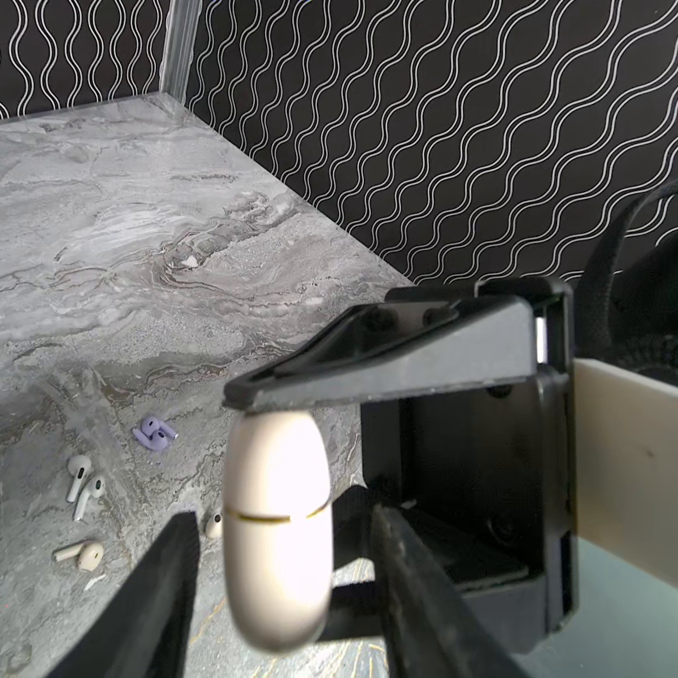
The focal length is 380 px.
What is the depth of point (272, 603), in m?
0.071
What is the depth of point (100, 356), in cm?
37.3
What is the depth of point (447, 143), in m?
0.589
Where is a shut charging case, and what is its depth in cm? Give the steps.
Location: (276, 529)
Edge pixels: (224, 534), (332, 530)
Apparent size = √((332 - 224)² + (534 - 530)²) = 108 px
True size ≈ 2.1 cm
Depth = focal length · true size / apparent size = 380 · 2.1 / 108 = 7.4 cm
